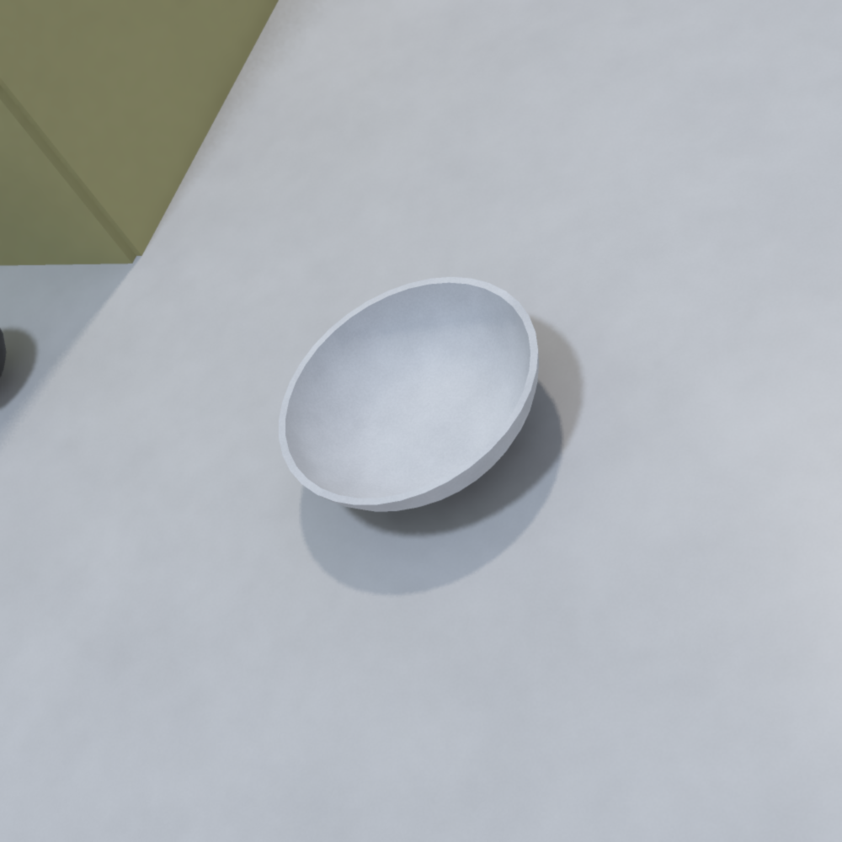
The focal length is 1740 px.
estimated depth of the bowl at 411,395 (millimeters) ... 706
estimated depth of the point at 739,602 (millimeters) ... 587
estimated depth of the point at 440,418 (millimeters) ... 691
estimated depth of the point at 658,375 (millimeters) ... 663
estimated depth of the point at 143,349 (millimeters) ... 803
estimated depth of the point at 532,375 (millimeters) ... 646
the point at 55,183 camera distance (millimeters) ... 810
